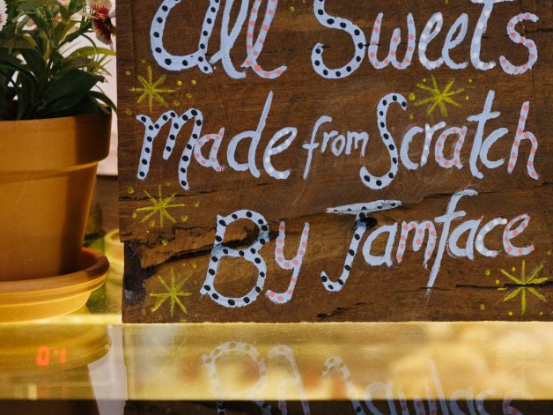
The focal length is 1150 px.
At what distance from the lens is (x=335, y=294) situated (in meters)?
0.95

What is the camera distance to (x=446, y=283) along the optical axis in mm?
950

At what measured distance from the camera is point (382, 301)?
0.95m

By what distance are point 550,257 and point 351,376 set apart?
21 cm

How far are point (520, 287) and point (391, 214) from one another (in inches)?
4.8

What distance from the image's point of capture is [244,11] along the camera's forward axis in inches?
36.8

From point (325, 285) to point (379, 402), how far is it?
164 mm

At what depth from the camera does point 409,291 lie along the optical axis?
95cm

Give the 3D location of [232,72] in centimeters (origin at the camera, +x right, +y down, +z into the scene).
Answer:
(-4, -11, 94)

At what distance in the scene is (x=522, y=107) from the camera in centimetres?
93

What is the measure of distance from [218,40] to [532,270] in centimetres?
32

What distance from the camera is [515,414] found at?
0.78 metres

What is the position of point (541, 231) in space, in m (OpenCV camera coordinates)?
(0.22, 0.02, 0.94)

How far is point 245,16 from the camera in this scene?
935 mm

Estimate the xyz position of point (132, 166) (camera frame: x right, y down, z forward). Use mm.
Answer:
(-117, -33, 947)

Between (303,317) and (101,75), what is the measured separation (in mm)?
269

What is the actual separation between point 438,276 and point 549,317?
10 centimetres

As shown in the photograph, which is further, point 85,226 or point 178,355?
point 85,226

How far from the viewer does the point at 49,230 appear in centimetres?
98
